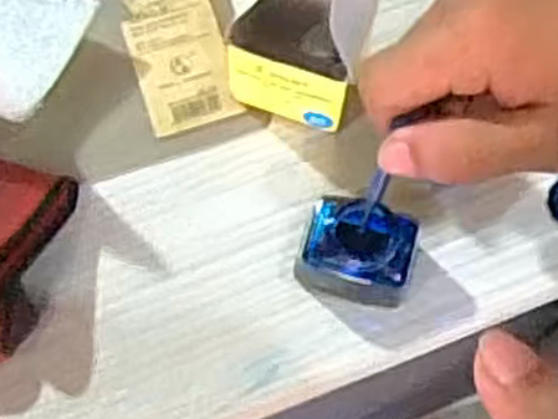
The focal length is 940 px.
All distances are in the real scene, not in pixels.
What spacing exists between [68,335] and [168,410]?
56 mm

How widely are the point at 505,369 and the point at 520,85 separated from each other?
0.11 meters

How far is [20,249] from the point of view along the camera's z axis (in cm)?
40.2

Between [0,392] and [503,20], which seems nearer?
[503,20]

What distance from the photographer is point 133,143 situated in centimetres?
44.0

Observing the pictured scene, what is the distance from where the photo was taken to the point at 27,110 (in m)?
0.42

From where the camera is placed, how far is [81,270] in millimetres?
421

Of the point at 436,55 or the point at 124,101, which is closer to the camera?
the point at 436,55

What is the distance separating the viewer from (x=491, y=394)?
0.24m

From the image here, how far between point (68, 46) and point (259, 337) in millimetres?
159

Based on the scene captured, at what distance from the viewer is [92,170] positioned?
0.43 m

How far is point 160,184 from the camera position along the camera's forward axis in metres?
0.43

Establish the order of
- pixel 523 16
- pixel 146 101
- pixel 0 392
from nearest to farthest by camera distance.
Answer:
pixel 523 16
pixel 0 392
pixel 146 101

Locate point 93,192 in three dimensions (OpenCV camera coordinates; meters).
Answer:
(-0.086, -0.008, 0.433)

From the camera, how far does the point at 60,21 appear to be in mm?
433

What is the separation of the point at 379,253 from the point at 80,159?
0.15m

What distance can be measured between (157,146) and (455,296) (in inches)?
5.98

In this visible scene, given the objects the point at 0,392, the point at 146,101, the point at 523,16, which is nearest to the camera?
the point at 523,16

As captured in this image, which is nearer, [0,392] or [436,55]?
[436,55]

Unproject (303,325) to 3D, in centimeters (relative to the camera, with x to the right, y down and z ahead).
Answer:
(1.1, 5.1, 41.3)

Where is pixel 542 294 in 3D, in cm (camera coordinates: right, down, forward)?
(11.6, 3.7, 42.2)

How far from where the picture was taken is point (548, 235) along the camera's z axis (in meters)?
0.43

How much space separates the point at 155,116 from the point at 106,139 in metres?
0.03
